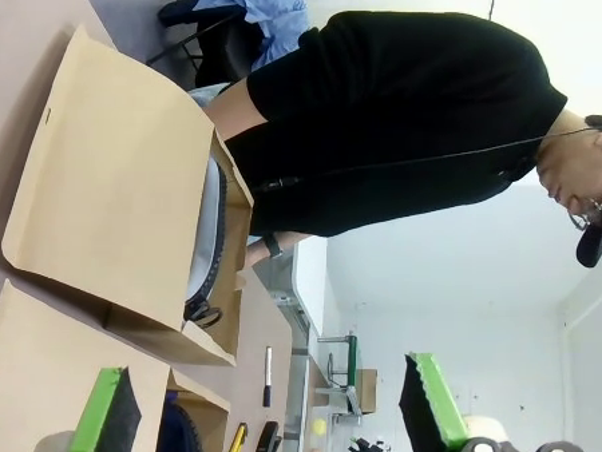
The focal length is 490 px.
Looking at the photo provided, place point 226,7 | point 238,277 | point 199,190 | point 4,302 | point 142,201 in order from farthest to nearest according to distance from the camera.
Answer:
point 226,7 > point 238,277 > point 199,190 > point 142,201 > point 4,302

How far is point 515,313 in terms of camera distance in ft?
14.185

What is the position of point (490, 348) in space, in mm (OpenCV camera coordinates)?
(1766, 1111, 4162)

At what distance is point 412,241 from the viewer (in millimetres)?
4083

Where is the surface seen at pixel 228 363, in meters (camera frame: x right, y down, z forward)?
(-0.087, 0.167, 0.569)

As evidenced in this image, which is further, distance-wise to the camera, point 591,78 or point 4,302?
point 591,78

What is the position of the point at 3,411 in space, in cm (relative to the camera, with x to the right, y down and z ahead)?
(-17.5, 11.0, 23.4)

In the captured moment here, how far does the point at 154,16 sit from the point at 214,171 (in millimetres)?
1920

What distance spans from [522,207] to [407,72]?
3255mm

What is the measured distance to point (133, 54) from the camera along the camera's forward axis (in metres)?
1.910

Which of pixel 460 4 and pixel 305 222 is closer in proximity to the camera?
pixel 305 222

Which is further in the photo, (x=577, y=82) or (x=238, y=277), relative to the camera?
(x=577, y=82)

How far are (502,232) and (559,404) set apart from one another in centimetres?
167.1

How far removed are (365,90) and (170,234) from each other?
16.01 inches

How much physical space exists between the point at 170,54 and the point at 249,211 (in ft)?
5.817

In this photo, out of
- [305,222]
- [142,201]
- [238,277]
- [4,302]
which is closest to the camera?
[4,302]

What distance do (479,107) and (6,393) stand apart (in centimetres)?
71.9

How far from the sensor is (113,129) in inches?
15.80

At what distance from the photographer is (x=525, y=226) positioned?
3.669 m

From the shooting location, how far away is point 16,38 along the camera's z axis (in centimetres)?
32.3

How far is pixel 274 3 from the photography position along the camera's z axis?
6.904 ft

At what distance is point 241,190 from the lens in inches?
25.72

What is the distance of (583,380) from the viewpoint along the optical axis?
143.34 inches
